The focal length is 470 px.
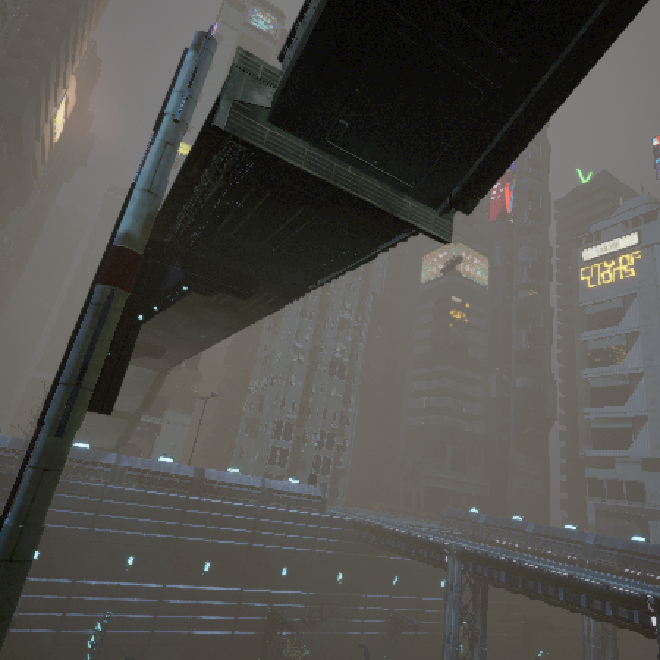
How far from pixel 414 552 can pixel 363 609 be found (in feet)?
35.4

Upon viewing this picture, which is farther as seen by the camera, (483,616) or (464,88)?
(483,616)

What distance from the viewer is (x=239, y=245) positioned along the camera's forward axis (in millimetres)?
13165

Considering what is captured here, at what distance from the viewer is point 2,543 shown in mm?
10189

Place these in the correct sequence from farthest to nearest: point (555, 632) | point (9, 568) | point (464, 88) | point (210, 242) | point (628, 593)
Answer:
point (555, 632), point (628, 593), point (210, 242), point (9, 568), point (464, 88)

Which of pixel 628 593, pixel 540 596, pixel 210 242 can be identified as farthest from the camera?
pixel 540 596

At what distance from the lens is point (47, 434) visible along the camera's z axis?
10876mm

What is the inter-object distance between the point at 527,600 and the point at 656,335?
38798 millimetres

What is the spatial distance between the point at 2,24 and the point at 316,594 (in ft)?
206

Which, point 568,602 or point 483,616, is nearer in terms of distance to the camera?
point 568,602

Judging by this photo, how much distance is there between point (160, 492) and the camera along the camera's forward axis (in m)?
37.5

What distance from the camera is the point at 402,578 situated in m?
46.5

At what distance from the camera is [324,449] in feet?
198

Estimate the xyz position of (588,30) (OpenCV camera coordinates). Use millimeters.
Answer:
(4610, -5347, 7791)

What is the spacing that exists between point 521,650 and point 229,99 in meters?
62.1

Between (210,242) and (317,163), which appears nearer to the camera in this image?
(317,163)

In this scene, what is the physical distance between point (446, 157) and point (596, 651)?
146 ft

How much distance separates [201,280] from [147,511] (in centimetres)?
2853

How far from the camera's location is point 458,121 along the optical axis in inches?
348

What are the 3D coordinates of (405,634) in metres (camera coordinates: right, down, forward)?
(7.01, 27.68, 45.36)

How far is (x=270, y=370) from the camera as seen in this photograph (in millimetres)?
63540

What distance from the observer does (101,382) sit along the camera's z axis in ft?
40.2

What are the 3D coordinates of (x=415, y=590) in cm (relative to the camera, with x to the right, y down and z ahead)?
(830, 2470, 4698)
